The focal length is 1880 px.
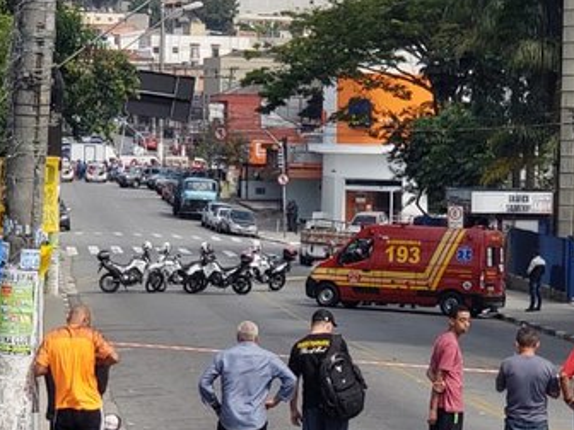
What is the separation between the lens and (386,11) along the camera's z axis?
71889 mm

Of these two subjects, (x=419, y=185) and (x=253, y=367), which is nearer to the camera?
(x=253, y=367)

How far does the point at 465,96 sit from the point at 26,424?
62297 millimetres

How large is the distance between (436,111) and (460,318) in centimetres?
6038

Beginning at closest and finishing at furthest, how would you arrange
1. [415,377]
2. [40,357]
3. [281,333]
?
[40,357] → [415,377] → [281,333]

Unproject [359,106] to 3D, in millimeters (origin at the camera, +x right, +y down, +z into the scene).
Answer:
(2994, -4473, 77615)

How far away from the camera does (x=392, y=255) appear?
4789 centimetres

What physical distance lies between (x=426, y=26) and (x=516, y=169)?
7.10 m

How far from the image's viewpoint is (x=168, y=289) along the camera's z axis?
54703mm

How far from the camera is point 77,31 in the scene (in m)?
63.6

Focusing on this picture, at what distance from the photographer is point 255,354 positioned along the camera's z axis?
1587cm

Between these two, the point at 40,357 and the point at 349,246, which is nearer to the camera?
the point at 40,357

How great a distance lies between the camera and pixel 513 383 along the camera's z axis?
1654 cm

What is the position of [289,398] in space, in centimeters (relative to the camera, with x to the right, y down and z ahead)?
(2, 156, 1603)

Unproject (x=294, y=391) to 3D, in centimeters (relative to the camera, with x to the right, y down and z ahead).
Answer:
(7, 150, 1595)

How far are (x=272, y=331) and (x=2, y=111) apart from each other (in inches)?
287

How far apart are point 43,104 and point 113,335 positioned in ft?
74.8

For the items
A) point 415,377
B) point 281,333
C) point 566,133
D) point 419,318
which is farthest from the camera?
point 566,133

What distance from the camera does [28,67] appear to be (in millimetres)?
16159

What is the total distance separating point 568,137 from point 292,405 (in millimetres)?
44684

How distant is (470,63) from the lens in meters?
71.7

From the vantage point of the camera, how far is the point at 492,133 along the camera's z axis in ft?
225

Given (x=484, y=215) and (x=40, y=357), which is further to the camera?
(x=484, y=215)
